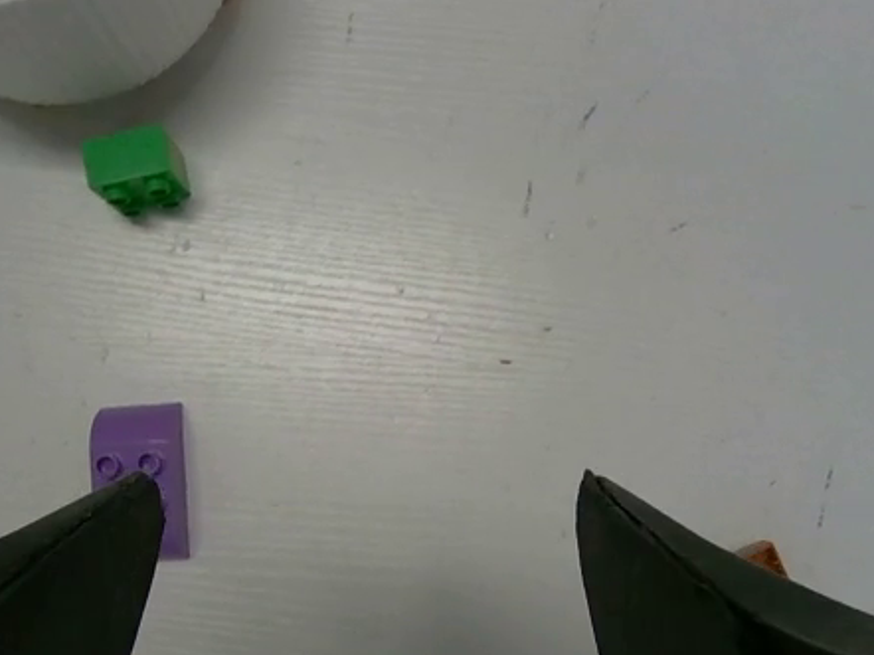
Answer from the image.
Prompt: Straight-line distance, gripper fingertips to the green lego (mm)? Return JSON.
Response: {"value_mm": 201}

